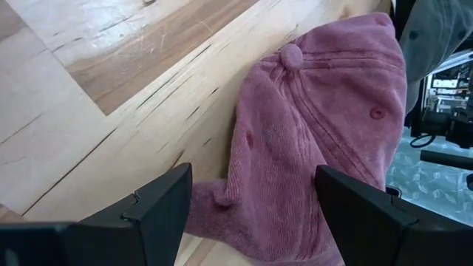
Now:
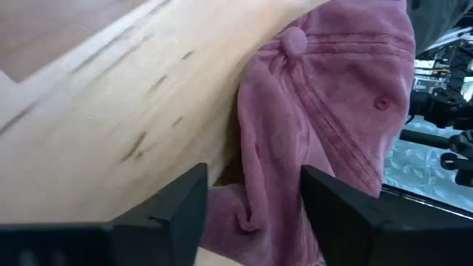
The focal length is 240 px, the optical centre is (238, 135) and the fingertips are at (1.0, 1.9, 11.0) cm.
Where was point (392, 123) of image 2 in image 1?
[389, 132]
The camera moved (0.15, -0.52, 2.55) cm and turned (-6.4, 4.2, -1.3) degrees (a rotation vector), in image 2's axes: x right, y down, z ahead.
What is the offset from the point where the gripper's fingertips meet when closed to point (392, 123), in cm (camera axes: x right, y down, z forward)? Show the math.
Same point in image 1: (389, 132)
Lens distortion: small
With the camera's turn undone = (389, 132) rotated by (6.4, -4.2, 1.3) degrees = (367, 109)
Disparity in x = 367 - 392 = -25 px
Pixels from centre = 367 - 238 = 129 px
Depth = (focal length * move right - pixels from centre * move ahead) / disparity = (240 * 0.15 - 129 * 2.55) / (-25) = (36 - 328.95) / (-25) = -292.95 / (-25) = 11.7 cm
Right of the camera = (x - centre x) * depth / focal length = (392 - 238) * 11.7 / 240 = 7.5 cm
Down from the camera = (y - centre y) * depth / focal length = (123 - 135) * 11.7 / 240 = -0.6 cm
From the fingertips = (right, down, depth) - fingertips = (7.5, -0.6, 11.7) - (1.0, 1.9, 11.0) = (6.5, -2.5, 0.7) cm
If I closed now, would that point be between the fingertips? no
